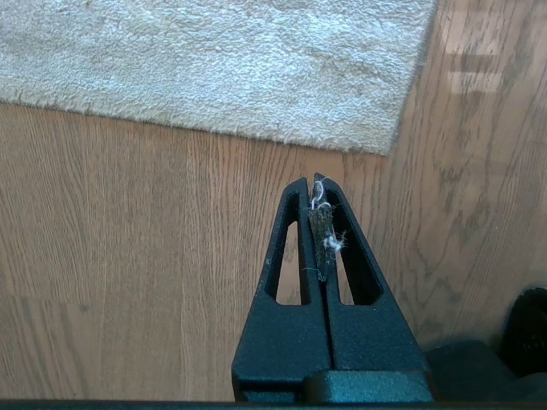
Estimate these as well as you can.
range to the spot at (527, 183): 43 cm.
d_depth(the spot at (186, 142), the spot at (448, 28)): 6 cm.
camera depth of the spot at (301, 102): 39 cm.
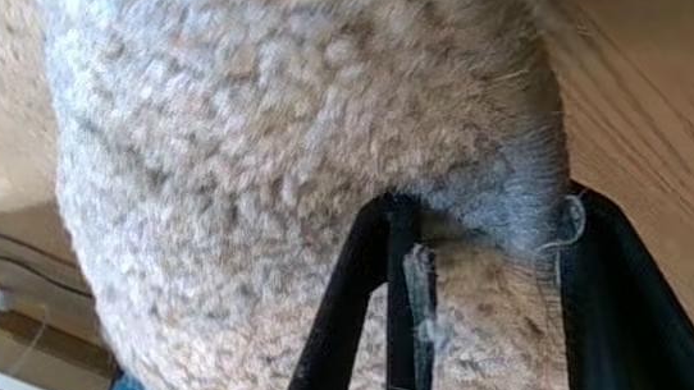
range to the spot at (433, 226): 15 cm.
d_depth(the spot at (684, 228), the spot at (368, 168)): 16 cm.
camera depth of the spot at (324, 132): 14 cm.
